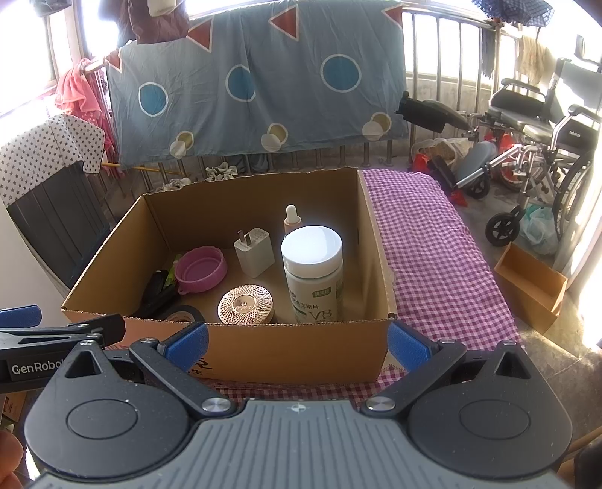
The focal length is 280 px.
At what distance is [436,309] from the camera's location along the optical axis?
0.29 meters

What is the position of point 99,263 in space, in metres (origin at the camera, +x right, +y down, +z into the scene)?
(-0.224, 0.007, 0.260)

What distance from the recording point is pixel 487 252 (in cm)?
95.1

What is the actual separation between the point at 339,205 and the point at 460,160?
1.23m

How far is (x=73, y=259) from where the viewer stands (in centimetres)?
93.7

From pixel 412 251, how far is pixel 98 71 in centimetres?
193.4

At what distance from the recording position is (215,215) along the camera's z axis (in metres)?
0.36

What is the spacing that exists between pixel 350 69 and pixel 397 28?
1.164 feet

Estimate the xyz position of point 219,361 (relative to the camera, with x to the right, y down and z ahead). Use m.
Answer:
(-0.066, 0.087, 0.218)

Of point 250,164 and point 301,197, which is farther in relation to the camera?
point 250,164

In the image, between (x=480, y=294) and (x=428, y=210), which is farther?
(x=428, y=210)

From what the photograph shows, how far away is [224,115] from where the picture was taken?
135.2 cm

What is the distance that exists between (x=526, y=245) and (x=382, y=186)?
3.067 feet

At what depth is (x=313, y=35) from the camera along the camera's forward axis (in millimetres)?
1067

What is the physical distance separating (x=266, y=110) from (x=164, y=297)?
131.1cm

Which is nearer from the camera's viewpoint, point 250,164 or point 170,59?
point 170,59

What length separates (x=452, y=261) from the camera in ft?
1.09

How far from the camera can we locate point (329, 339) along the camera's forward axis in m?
0.18

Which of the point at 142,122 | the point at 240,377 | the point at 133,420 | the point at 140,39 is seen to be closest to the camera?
the point at 133,420

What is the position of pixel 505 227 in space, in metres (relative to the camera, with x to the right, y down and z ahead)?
(0.829, -0.117, 0.903)

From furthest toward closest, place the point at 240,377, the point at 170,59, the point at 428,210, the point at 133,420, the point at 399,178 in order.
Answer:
the point at 170,59
the point at 399,178
the point at 428,210
the point at 240,377
the point at 133,420

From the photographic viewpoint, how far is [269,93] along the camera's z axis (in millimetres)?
1278

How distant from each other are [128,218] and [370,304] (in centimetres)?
30.7
